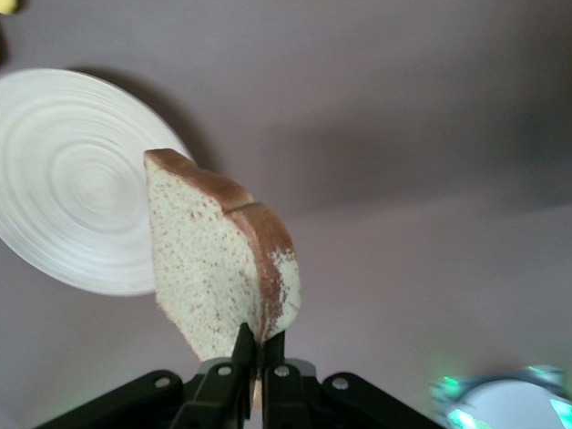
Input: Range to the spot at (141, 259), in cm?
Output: 48 centimetres
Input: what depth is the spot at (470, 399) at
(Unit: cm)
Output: 59 centimetres
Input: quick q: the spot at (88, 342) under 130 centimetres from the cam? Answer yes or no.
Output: yes
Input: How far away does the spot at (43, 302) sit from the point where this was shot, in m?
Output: 0.58 metres
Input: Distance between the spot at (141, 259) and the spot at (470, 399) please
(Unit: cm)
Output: 58 centimetres
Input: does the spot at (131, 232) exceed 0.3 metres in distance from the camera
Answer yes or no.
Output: yes
